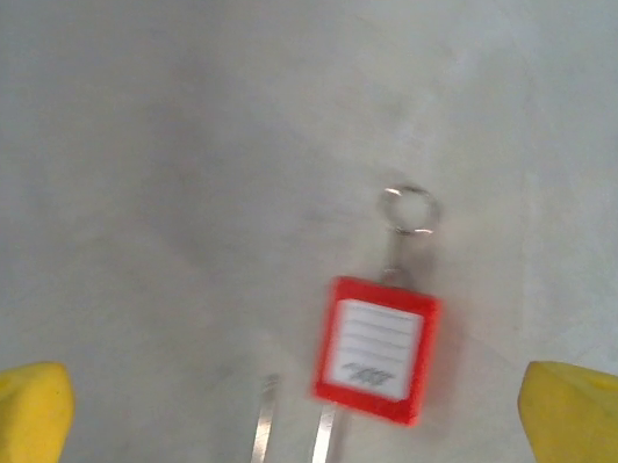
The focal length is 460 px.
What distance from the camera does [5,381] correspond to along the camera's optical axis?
0.080 metres

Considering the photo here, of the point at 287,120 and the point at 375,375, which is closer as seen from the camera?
the point at 375,375

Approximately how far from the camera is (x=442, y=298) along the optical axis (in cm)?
17.9

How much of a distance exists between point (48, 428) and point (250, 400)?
0.116m

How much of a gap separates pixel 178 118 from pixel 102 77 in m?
0.052

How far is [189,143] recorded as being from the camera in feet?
0.694

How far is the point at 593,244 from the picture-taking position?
169 mm

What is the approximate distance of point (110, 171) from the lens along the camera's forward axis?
0.724 ft

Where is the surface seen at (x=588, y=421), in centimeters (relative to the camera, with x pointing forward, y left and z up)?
(7.7, -4.6, -3.1)

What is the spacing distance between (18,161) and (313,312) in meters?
0.178

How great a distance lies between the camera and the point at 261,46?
0.207 meters

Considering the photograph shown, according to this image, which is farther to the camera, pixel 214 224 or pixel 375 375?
pixel 214 224

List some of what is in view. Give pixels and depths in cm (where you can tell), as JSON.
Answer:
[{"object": "red padlock", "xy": [380, 348], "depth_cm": 16.5}, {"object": "ring", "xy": [408, 209]}]

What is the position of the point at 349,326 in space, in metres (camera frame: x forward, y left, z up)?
(0.168, -0.014, -0.035)

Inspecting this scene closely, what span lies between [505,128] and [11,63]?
0.257m

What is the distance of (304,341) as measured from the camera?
0.625 feet

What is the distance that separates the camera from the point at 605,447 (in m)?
0.073
